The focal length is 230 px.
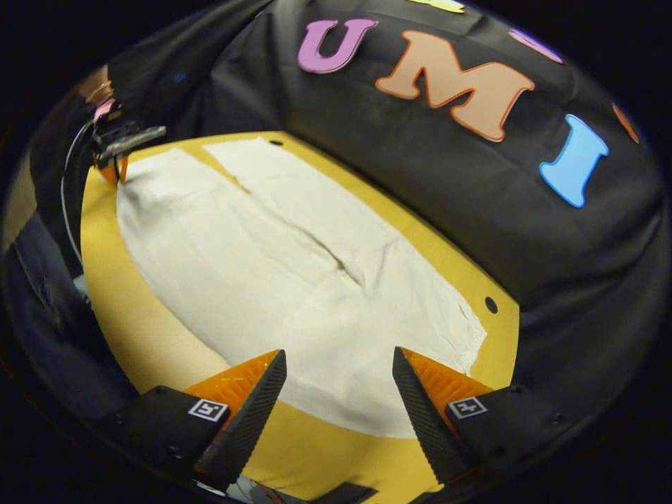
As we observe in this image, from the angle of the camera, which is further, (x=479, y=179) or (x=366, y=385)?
(x=479, y=179)

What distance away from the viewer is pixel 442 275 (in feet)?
1.400

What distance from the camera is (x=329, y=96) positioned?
47.8 cm

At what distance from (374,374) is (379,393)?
0.030m

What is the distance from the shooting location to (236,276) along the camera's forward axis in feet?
0.891

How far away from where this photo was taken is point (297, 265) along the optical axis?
31.6 centimetres

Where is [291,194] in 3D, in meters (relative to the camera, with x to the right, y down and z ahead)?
(-0.090, -0.131, 0.431)

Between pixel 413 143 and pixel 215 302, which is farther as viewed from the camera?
pixel 413 143

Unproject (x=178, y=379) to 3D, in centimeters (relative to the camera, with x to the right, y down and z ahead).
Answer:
(-17.1, 15.3, 15.5)

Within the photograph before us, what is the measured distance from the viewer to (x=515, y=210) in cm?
39.4

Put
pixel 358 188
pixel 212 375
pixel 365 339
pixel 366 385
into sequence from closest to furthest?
pixel 212 375 < pixel 366 385 < pixel 365 339 < pixel 358 188

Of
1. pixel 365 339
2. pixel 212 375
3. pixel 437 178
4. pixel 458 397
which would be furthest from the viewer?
pixel 437 178

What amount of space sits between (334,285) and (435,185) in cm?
38.7

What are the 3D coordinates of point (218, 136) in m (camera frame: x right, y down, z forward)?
(-0.372, -0.417, 0.546)

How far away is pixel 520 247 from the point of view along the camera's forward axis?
0.424m

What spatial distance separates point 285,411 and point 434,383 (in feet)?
0.590

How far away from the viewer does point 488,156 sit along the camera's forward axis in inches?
14.66

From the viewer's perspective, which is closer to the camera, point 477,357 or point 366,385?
point 366,385

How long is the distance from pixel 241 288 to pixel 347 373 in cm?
17.8

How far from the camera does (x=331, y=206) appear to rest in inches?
17.51

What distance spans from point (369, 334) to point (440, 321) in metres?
0.144

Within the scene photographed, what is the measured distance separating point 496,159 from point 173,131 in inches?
41.23

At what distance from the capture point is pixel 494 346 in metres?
0.334
